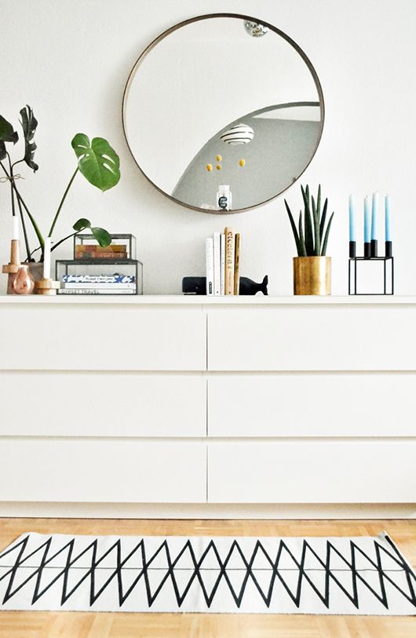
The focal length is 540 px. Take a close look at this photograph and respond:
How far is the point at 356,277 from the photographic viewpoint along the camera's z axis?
236cm

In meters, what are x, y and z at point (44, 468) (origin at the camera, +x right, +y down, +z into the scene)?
(-0.59, 0.54, 1.92)

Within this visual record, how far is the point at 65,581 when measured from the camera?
5.01 ft

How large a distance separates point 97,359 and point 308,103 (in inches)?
56.1

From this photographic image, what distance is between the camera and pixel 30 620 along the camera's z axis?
1.36 meters

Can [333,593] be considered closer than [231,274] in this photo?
Yes

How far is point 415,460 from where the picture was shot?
191 cm

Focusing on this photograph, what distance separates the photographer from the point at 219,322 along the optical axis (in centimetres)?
191

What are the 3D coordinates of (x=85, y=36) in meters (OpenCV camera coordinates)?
(-0.54, -1.24, 2.36)

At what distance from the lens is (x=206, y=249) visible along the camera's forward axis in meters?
2.29

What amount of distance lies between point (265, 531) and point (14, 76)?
2155mm

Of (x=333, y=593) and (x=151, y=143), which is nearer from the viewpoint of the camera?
(x=333, y=593)

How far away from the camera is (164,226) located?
238 centimetres

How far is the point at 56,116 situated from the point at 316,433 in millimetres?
1740

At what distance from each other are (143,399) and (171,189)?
37.6 inches

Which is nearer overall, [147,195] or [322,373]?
[322,373]

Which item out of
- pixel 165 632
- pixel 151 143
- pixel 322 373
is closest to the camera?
pixel 165 632

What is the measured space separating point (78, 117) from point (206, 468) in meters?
1.60

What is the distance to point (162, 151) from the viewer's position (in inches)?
92.0

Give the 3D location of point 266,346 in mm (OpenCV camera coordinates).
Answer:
(208, 98, 1908)

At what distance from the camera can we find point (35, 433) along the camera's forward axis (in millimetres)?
1922

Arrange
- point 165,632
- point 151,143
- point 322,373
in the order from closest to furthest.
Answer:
1. point 165,632
2. point 322,373
3. point 151,143

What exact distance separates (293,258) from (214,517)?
105 centimetres
